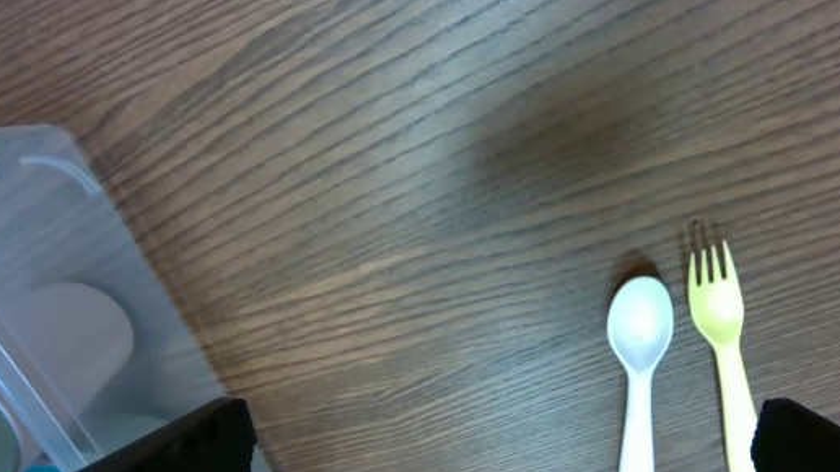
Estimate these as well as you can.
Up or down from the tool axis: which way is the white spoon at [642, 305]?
down
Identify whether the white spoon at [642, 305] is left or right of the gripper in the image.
right
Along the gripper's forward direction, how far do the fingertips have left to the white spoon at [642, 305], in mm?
149 millimetres
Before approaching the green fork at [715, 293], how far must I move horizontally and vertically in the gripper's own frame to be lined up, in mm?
107 millimetres to the right, 62 millimetres down
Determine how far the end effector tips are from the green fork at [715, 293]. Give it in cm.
19.5 centimetres
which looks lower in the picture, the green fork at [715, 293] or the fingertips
the fingertips
